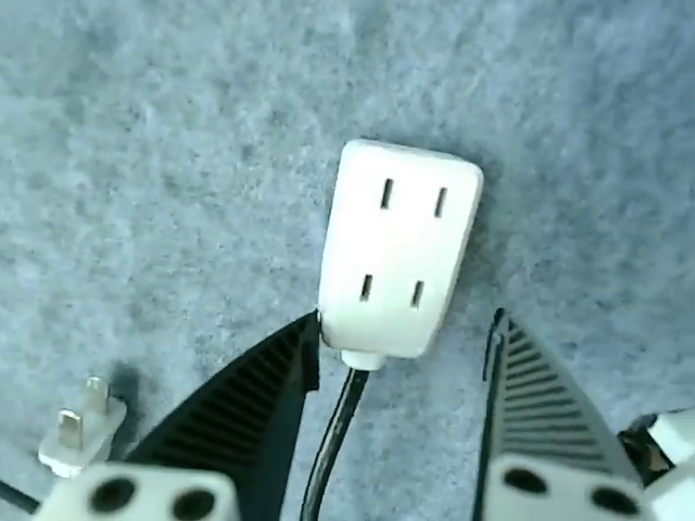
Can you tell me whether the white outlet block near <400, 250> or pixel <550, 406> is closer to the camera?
pixel <550, 406>
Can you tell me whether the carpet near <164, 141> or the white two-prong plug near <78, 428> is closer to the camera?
the carpet
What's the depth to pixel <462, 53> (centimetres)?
approx. 10.9 cm
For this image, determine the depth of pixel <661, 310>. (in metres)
approx. 0.149 m
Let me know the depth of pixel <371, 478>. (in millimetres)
approx. 180 mm
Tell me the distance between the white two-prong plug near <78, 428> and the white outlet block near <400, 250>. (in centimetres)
approx. 10.3 cm
